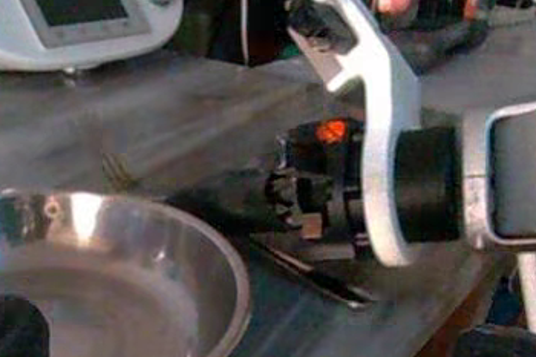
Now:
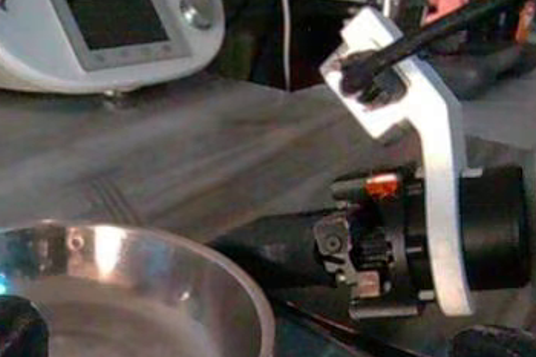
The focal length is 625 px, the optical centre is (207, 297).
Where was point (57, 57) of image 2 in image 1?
[16, 34]
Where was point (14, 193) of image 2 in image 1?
out of view
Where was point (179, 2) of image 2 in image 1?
out of view
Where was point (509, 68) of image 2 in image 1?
[458, 43]
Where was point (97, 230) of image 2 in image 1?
[73, 199]
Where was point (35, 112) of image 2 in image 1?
out of view
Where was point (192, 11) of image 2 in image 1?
out of view
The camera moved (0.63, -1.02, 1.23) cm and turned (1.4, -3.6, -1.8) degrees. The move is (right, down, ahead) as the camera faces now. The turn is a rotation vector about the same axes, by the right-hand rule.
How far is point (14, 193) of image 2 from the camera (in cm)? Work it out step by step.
Same point in image 1: out of view, so can't triangulate
Estimated depth ≈ 37.9 cm
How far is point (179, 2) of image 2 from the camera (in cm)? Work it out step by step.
Same point in image 1: out of view, so can't triangulate
Estimated depth ≈ 58.7 cm
